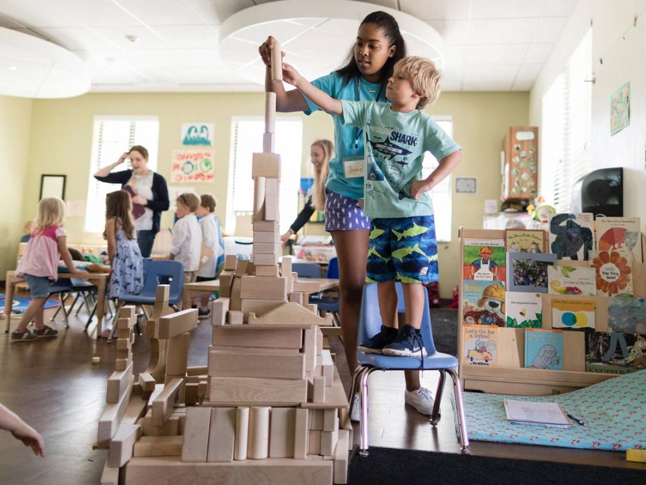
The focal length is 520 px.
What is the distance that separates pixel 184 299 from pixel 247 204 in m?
4.30

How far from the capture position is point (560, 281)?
2487mm

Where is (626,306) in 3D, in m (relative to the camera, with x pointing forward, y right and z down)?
(2.41, 1.42, 0.30)

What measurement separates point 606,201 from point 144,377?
268 centimetres

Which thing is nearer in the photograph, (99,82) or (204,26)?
(204,26)

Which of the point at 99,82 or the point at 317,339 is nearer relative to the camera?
the point at 317,339

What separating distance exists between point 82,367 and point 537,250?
2432mm

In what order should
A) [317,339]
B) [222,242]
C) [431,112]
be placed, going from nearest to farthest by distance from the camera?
[317,339], [222,242], [431,112]

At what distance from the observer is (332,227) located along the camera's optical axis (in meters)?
1.99

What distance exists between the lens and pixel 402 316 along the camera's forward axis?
2011 mm

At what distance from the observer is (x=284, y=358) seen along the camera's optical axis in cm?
129

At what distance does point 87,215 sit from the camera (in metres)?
7.97

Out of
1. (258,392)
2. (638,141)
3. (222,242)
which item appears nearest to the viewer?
(258,392)

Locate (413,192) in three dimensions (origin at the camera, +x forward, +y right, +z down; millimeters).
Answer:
(1676, 292, -162)

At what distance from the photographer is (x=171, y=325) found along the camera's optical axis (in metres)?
1.40

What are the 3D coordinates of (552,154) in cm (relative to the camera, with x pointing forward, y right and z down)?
(538, 238, -91)

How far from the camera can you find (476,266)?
2.55 m

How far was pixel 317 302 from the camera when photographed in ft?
11.8

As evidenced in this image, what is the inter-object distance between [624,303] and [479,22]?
3.70 metres

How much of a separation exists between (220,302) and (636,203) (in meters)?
2.51

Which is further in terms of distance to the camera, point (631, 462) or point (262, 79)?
point (262, 79)

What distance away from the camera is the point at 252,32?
4.96 meters

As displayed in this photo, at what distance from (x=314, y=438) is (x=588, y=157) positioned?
11.9 ft
